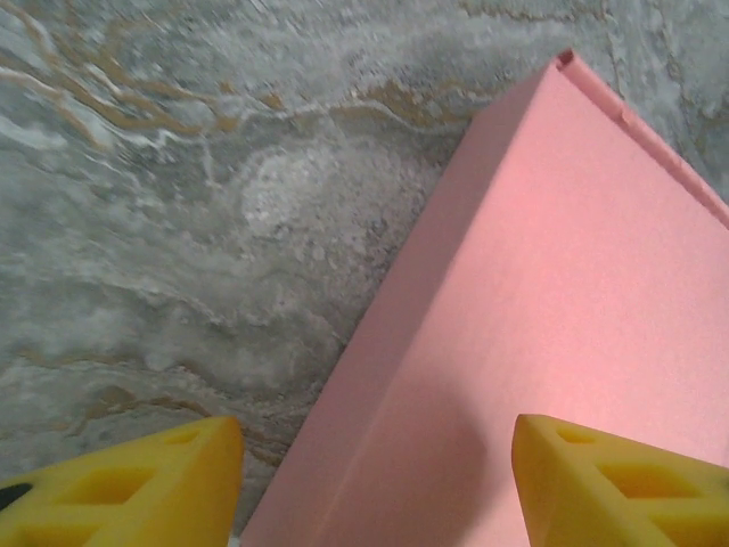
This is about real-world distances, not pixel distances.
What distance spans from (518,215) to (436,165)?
0.161 ft

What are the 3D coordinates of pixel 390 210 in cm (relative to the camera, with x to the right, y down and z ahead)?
(0.6, -2.0, 14.2)

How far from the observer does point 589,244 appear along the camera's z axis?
116 millimetres

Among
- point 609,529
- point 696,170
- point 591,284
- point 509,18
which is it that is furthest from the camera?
point 696,170

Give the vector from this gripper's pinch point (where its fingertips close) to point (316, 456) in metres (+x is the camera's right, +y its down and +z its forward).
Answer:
(-0.014, 0.008, 0.012)

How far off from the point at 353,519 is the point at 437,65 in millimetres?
140

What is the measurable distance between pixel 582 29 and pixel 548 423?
17.2 centimetres

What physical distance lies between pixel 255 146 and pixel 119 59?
40mm

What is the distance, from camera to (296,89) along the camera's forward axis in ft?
0.44

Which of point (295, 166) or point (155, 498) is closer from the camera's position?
point (155, 498)

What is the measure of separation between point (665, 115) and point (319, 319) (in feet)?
0.60

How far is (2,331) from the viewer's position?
102 mm

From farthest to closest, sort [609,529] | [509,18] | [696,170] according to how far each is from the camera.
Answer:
1. [696,170]
2. [509,18]
3. [609,529]

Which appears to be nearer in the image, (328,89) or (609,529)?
(609,529)

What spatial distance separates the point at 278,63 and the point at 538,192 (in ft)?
0.28

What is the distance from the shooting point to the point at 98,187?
0.11 metres

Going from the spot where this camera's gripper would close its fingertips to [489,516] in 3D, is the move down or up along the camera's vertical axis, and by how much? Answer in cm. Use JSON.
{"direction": "down", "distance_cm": 1.8}

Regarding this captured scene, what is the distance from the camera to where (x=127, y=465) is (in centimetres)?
7.0

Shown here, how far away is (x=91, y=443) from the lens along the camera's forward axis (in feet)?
0.35

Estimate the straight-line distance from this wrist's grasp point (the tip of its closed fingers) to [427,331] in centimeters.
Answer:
2.6

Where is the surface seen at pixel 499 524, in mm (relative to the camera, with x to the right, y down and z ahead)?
(29, 56, 99)

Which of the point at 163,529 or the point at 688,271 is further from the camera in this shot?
the point at 688,271

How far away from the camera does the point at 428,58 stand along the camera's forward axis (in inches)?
6.02

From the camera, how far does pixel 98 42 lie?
0.12 m

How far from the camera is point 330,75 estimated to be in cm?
13.9

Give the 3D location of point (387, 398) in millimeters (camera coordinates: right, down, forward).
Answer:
(4, 26, 92)

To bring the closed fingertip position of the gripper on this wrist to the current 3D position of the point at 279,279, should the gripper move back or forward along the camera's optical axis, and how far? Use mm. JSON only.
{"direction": "forward", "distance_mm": 34}
